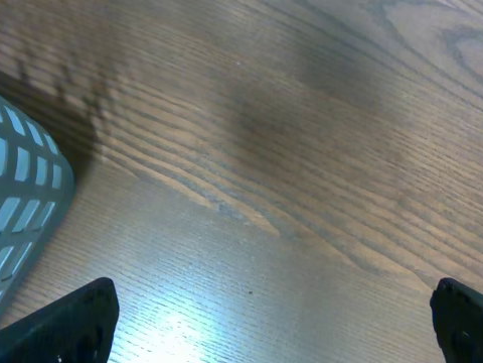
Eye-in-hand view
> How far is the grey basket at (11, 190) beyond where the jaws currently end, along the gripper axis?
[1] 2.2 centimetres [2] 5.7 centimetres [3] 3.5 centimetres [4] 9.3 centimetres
4
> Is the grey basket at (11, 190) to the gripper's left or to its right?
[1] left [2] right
1
